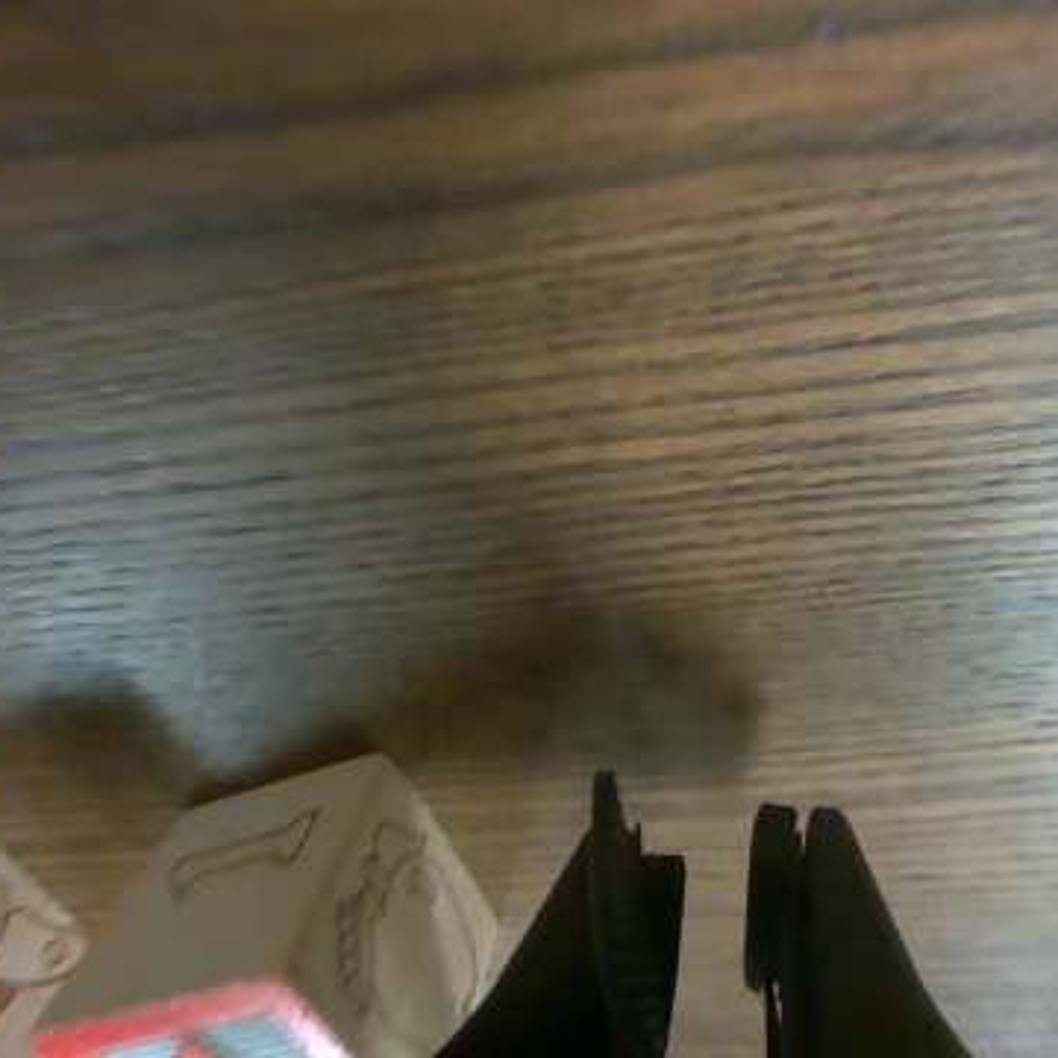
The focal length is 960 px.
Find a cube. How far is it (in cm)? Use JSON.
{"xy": [301, 936], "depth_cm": 9.1}
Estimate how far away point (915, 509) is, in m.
0.09
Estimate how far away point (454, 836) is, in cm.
11.4
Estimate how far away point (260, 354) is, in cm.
9.0
